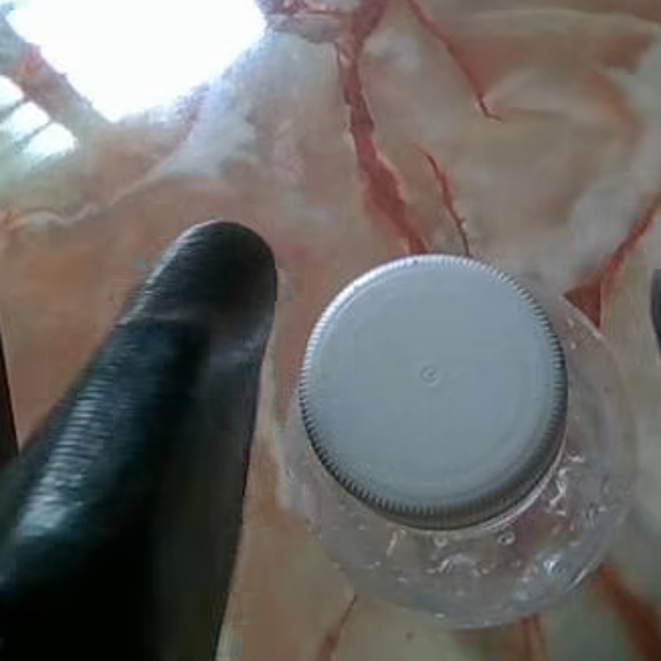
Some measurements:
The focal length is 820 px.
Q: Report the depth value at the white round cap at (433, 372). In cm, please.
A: Somewhere near 8.6 centimetres.
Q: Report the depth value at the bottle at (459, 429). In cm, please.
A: Somewhere near 8.3 centimetres.
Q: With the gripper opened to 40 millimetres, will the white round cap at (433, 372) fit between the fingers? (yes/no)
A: yes
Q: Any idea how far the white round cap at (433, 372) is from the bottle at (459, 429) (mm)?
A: Around 7 millimetres.
